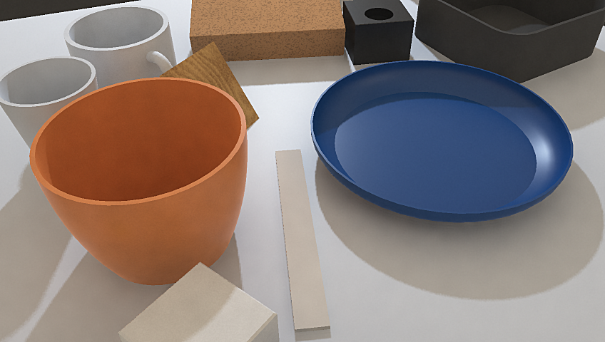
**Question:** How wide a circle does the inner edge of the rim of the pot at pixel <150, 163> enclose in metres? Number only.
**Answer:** 0.123

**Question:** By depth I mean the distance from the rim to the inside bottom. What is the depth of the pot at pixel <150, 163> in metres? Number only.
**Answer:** 0.090

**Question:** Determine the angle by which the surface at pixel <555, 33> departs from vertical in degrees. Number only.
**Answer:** 0

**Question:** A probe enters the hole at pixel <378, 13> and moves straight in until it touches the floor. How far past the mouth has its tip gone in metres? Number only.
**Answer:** 0.009

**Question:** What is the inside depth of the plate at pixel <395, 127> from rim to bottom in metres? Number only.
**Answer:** 0.023

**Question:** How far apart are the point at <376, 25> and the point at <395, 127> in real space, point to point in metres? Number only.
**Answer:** 0.130

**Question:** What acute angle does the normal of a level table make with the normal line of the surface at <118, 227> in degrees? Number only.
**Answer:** 86

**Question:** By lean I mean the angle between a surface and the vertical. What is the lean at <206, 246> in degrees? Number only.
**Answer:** 14

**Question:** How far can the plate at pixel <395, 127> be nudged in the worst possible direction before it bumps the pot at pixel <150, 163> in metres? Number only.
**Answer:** 0.067

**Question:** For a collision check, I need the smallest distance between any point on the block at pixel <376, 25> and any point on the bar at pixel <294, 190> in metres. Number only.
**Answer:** 0.158

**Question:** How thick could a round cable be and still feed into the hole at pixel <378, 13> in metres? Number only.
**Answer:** 0.030

